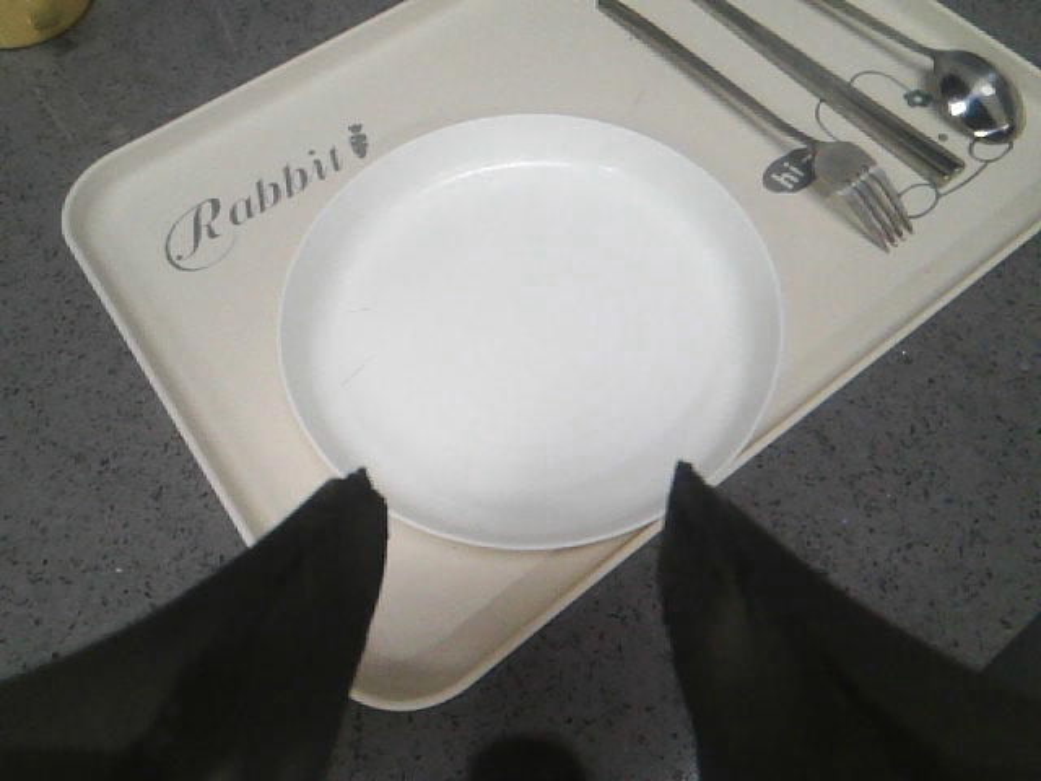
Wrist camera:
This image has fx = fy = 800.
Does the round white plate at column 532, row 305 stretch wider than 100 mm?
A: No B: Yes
B: Yes
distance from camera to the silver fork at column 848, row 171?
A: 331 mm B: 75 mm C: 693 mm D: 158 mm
A: 331 mm
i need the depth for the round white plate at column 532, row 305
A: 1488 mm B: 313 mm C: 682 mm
B: 313 mm
